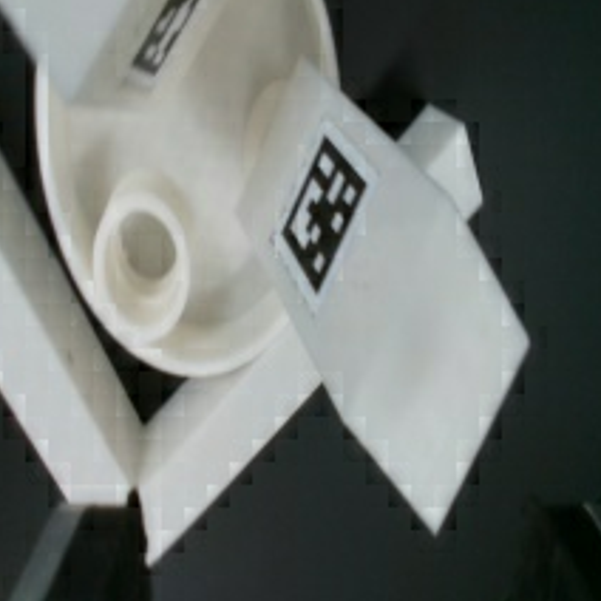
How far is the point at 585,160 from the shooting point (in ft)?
0.731

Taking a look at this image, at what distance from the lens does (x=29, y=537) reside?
205 millimetres

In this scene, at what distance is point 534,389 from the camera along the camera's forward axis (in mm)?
247

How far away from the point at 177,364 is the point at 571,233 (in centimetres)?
19.8

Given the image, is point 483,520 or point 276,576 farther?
point 483,520

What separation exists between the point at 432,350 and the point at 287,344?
0.084 metres

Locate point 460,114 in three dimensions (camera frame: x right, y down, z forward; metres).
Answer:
(0.073, -0.048, 0.204)

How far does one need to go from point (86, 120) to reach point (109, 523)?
0.115m

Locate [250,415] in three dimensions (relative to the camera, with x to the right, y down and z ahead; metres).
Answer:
(-0.020, 0.026, 0.179)

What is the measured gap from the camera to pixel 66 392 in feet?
0.535

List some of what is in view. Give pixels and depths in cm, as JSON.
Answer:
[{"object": "seat", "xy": [208, 157], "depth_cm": 17.5}]

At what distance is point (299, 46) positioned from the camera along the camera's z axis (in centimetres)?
17.2

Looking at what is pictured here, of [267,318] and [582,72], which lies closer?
[267,318]

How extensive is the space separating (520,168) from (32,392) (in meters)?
0.216

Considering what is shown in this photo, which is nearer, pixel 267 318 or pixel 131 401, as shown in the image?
pixel 267 318

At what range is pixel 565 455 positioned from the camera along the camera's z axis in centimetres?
26.3

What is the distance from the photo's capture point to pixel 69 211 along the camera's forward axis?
0.157m

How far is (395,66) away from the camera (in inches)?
7.60
